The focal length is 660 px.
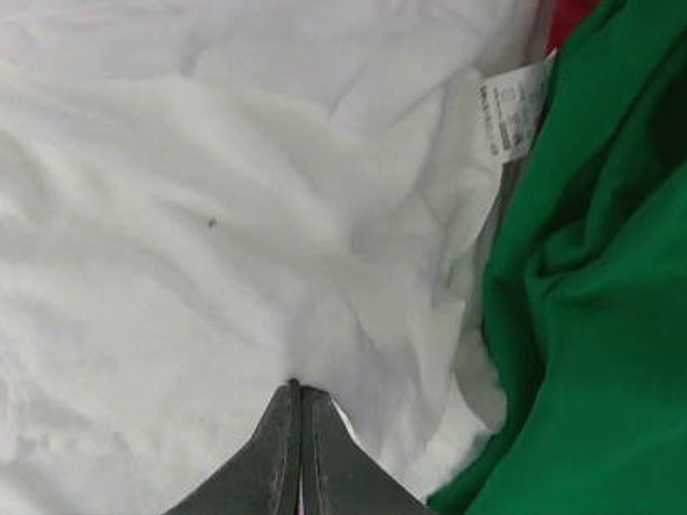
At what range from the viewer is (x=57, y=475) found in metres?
0.194

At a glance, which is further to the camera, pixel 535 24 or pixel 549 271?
pixel 535 24

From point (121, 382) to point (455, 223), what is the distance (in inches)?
4.41

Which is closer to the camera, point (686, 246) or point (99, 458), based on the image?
point (686, 246)

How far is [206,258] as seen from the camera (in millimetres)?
192

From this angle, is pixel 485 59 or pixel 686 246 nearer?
pixel 686 246

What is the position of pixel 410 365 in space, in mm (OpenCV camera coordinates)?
(21, 34, 206)

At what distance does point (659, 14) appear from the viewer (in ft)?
0.533

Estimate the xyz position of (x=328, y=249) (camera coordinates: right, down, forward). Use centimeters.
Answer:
(-0.5, -0.2, 19.8)

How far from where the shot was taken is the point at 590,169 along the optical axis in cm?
17.8

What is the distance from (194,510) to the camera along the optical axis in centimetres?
7.7

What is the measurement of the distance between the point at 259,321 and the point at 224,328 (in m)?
0.011

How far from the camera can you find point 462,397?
0.618 feet

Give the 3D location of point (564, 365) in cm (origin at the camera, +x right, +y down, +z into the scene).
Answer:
(5.5, 2.7, 16.4)

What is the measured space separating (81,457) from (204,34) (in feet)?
0.429

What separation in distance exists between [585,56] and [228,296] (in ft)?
0.378

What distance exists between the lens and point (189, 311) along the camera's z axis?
19.2 centimetres

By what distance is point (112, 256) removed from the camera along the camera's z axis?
0.613ft

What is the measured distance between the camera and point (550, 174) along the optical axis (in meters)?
0.180

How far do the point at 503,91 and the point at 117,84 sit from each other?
0.106m

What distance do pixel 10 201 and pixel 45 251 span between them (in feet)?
0.053
